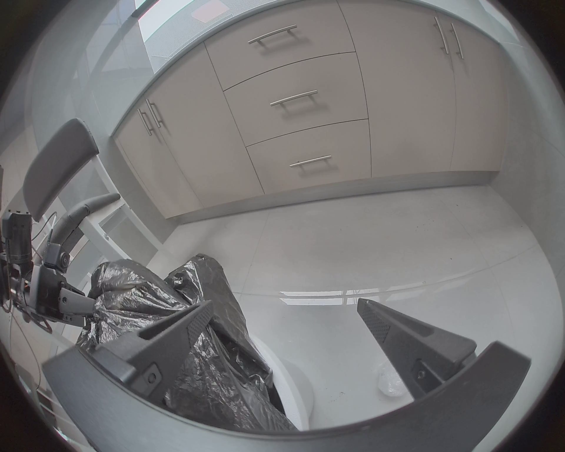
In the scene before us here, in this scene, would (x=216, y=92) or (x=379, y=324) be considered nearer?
(x=379, y=324)

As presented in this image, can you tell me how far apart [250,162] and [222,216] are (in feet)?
1.46

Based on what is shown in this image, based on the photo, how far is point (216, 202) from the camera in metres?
0.75

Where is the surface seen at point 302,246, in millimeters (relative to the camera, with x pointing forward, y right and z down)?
(532, 68, 71)

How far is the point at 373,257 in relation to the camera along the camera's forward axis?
408 millimetres

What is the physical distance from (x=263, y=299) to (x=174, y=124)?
2.514 feet

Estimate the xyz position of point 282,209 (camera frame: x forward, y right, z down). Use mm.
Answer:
(751, 0, -82)

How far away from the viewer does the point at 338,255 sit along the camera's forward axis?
18.03 inches

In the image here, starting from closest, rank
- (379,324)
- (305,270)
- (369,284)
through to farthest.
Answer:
(379,324) < (369,284) < (305,270)

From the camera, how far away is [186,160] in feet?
1.98

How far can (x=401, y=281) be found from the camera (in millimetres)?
326

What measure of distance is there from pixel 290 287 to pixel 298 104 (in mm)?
571

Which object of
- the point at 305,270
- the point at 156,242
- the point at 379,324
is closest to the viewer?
the point at 379,324

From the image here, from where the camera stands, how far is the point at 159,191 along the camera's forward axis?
750 mm

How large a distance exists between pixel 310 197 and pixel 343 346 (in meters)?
0.60

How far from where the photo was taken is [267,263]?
0.52 m

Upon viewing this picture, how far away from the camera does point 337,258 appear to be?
1.475 feet

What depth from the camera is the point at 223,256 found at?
61.8 cm

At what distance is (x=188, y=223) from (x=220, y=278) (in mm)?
1069

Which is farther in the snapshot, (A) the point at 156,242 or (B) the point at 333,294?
(A) the point at 156,242

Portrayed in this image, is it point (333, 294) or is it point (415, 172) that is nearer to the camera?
point (333, 294)

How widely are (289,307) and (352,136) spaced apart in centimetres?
57.2

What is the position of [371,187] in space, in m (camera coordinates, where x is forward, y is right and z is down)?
(0.609, 0.396, -0.175)
